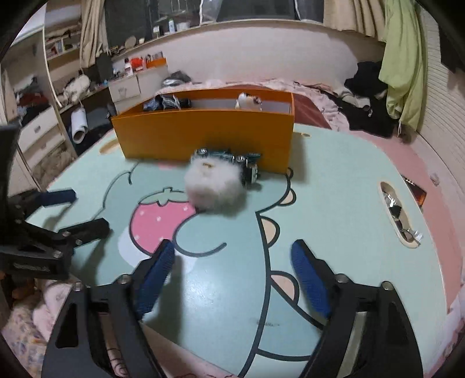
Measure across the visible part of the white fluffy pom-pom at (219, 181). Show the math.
True size ≈ 4.6 cm
Edges: (185, 187), (240, 178)
Size in pixels = √((240 − 185)² + (187 − 178)²) = 56 px
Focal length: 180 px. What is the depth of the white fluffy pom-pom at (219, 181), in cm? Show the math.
Depth = focal length × true size ÷ size in pixels = 180 × 4.6 ÷ 56 = 14.8 cm
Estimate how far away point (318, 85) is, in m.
1.059
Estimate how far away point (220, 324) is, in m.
0.086
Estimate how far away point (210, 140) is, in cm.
17.9
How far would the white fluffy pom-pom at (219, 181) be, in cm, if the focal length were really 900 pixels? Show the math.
Depth = focal length × true size ÷ size in pixels = 900 × 4.6 ÷ 56 = 73.9 cm
